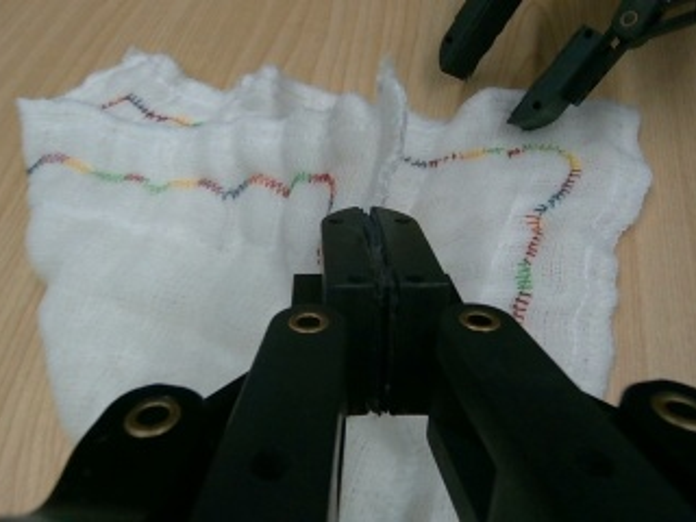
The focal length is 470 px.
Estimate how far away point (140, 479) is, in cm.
5.1
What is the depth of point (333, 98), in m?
0.21
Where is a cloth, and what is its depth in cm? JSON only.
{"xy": [190, 177], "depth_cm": 19.2}
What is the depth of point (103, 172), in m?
0.19
